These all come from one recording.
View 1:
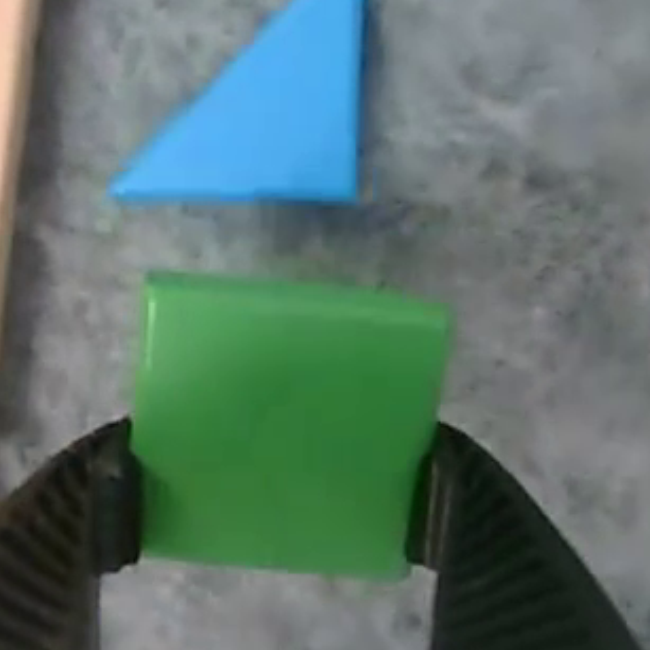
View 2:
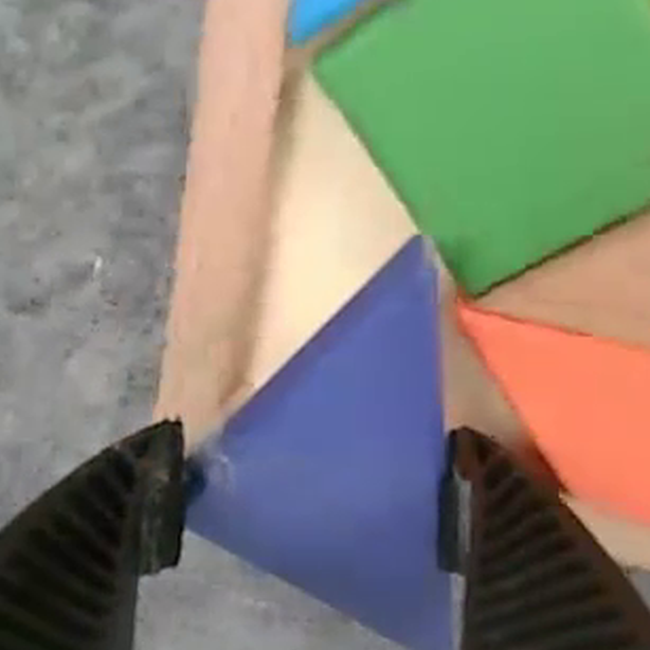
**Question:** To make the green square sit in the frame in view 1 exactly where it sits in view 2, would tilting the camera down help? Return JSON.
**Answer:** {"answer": "yes"}

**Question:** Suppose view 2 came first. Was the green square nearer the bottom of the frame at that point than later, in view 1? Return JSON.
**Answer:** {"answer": "no"}

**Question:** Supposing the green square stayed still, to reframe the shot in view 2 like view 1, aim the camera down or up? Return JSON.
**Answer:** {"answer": "up"}

